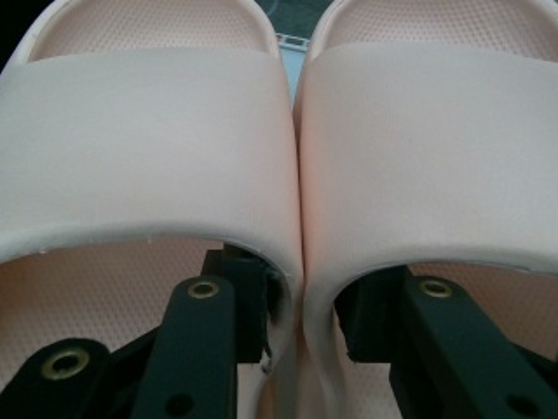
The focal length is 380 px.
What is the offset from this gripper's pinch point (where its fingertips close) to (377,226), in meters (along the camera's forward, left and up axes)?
(-0.033, -0.016, 0.003)

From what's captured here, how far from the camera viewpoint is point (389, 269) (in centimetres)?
7.7

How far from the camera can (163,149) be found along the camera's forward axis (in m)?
0.086

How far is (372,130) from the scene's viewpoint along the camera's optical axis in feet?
0.307

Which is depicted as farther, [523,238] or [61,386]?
[523,238]

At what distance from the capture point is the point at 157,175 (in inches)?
3.23

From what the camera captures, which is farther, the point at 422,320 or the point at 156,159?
the point at 156,159

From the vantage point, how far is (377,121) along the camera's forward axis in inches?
3.71

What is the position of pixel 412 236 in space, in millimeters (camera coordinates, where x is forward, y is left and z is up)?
(76, -26, -5)

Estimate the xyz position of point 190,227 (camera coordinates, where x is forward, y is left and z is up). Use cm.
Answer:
(7.7, 1.8, -0.4)

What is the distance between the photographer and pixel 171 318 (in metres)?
0.063

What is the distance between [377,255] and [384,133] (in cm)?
3.2

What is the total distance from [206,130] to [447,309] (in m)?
0.065

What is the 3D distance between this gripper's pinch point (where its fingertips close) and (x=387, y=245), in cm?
4.0

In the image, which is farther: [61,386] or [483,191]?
[483,191]

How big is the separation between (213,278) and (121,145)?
0.126 feet

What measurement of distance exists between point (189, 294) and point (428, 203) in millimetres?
51

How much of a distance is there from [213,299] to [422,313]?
0.036 m

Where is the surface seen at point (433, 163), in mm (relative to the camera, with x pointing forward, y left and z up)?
(85, -34, 10)

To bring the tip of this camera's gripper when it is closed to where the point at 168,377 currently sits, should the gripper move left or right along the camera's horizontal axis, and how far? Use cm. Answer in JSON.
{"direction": "left", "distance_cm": 2.0}

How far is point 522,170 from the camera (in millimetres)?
84

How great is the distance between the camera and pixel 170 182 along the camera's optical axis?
0.268 ft

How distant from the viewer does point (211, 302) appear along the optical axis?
0.067 metres

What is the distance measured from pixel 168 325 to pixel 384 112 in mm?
70

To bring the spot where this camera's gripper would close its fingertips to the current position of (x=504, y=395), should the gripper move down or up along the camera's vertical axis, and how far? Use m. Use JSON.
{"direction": "down", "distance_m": 0.017}
